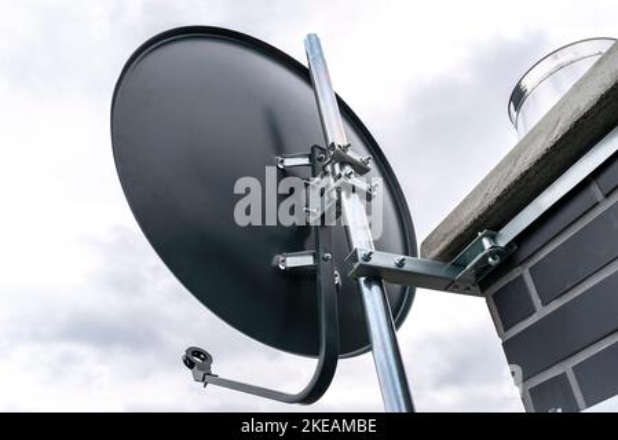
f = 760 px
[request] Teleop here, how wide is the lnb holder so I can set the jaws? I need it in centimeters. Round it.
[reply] 5 centimeters.
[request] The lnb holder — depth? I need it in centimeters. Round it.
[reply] 160 centimeters.
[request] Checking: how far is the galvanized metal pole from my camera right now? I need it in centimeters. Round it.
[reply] 136 centimeters.
